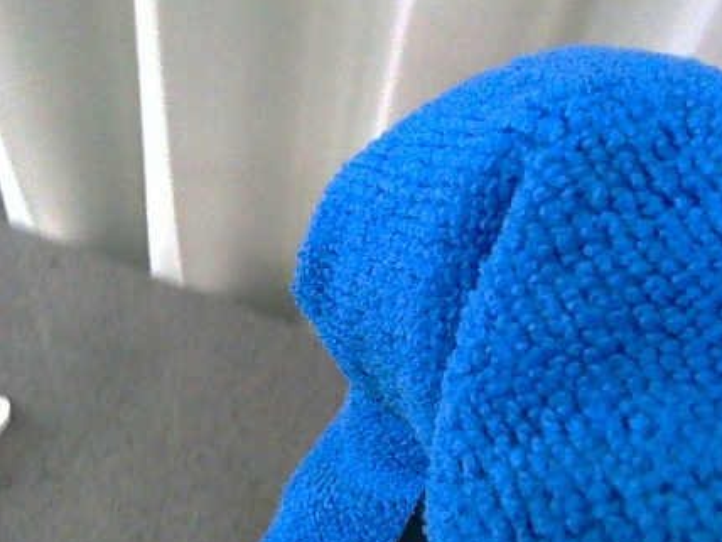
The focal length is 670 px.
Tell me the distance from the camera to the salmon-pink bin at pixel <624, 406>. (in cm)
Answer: Not in view.
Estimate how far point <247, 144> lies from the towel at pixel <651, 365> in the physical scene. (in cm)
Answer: 45.1 cm.
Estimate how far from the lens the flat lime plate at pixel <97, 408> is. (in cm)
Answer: Not found.
